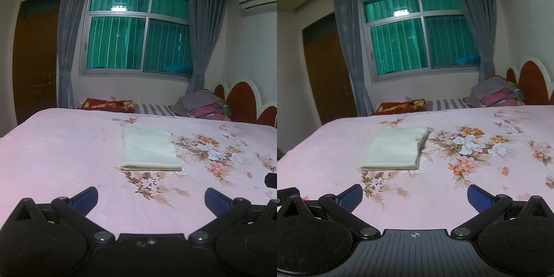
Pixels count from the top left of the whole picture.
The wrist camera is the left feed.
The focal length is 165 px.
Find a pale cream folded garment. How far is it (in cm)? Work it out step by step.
Location: (149, 150)
Endpoints: (121, 147), (174, 148)
Size in pixels = sqrt((174 - 121)^2 + (148 - 147)^2) = 53 px
Actual size ≈ 17.0 cm
Depth = focal length * actual size / size in pixels = 165 * 17.0 / 53 = 52.9 cm
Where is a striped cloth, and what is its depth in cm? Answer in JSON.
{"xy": [153, 109], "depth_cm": 209.8}
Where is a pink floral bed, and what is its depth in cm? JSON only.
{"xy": [57, 154], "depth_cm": 46.0}
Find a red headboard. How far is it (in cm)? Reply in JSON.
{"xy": [242, 103], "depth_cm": 167.3}
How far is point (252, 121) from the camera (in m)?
1.529
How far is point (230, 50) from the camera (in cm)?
185.8
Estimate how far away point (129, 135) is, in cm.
56.3
